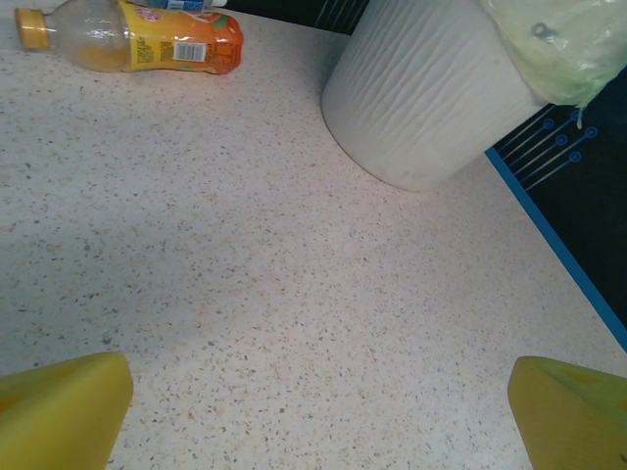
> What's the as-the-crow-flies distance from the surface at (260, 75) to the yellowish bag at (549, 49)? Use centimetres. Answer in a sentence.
Taking depth into account, the surface at (260, 75) and the yellowish bag at (549, 49) are 32.5 centimetres apart.
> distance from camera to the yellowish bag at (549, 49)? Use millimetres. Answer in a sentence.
From the lens, the yellowish bag at (549, 49) is about 314 millimetres away.
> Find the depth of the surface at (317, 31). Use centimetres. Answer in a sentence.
In camera coordinates, the surface at (317, 31) has a depth of 63.0 centimetres.
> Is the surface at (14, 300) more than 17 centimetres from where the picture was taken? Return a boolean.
True
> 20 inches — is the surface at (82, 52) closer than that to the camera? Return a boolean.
True
